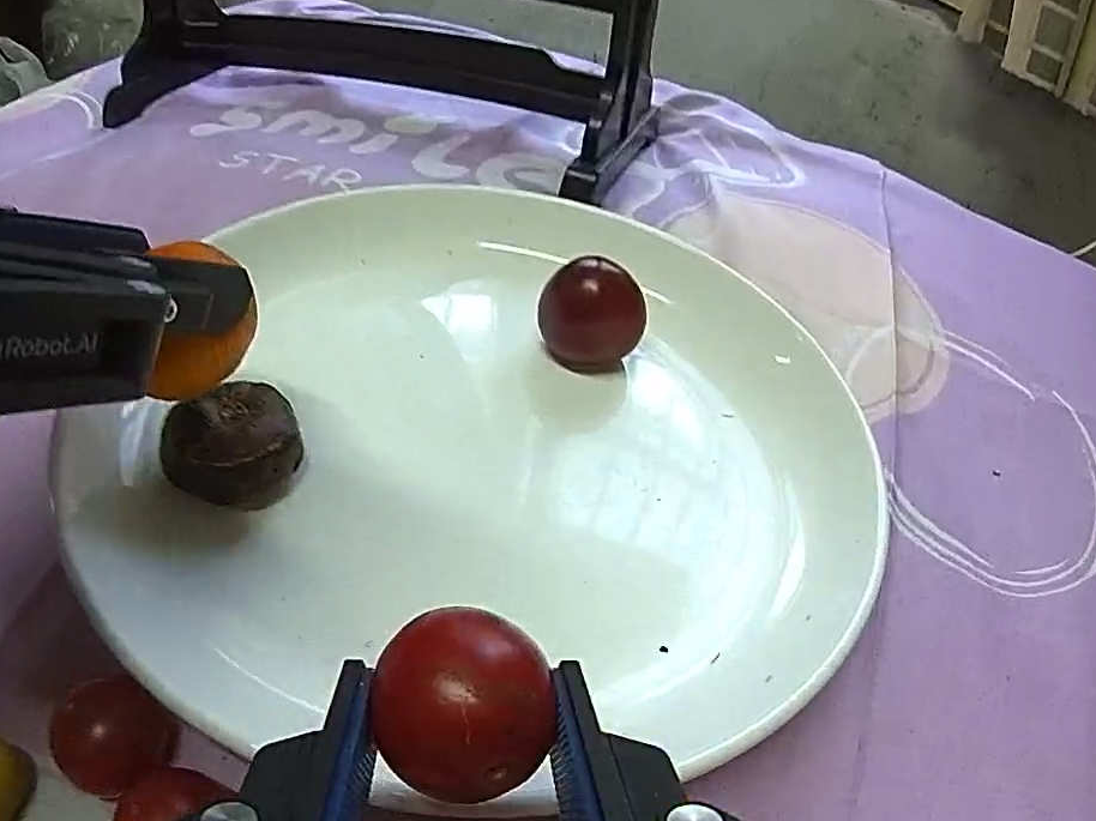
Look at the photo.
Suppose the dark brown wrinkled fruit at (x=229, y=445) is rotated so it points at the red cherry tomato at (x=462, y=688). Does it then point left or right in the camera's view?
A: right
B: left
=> A
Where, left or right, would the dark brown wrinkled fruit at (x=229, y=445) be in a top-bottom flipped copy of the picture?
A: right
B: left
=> B
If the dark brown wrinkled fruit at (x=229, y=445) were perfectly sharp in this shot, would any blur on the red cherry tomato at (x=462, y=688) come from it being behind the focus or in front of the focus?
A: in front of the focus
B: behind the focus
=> A
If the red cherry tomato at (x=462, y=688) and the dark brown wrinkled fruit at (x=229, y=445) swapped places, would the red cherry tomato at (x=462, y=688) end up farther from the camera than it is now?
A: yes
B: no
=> A
